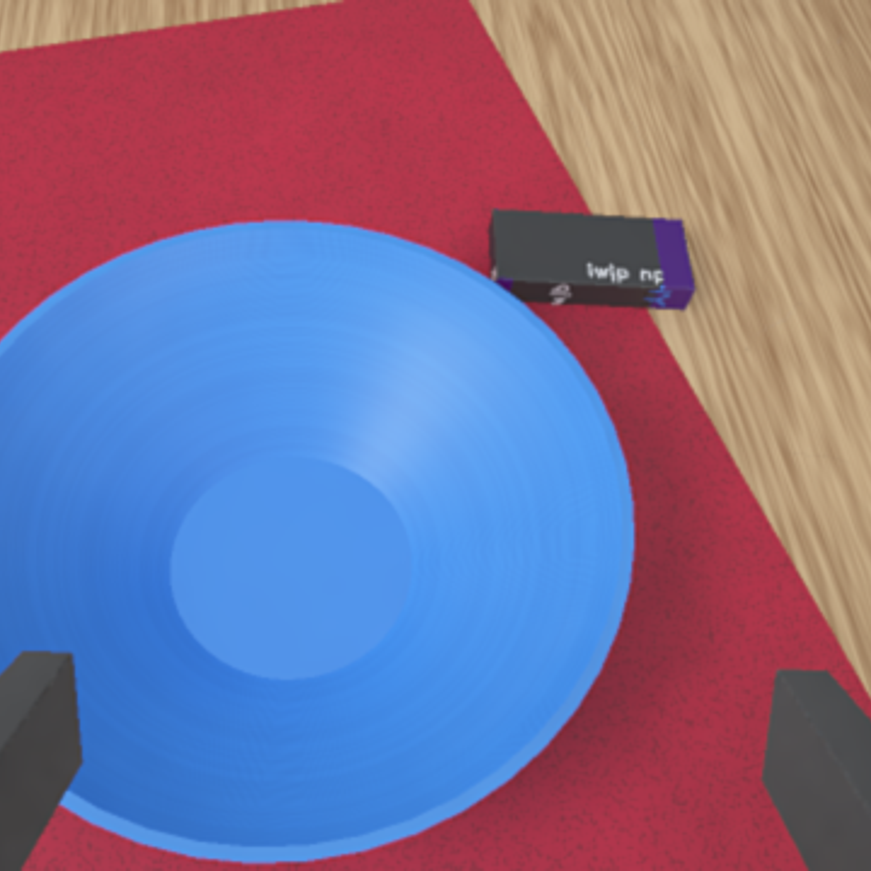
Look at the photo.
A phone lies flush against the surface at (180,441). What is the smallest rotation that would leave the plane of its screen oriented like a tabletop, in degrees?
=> 40°.
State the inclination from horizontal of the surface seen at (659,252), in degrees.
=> 0°.
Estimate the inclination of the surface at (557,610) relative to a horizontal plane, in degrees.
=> 47°.
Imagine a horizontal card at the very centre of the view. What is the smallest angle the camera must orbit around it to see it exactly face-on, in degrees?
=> 31°.
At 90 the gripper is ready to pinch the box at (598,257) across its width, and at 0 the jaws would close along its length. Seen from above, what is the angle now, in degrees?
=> 2°.
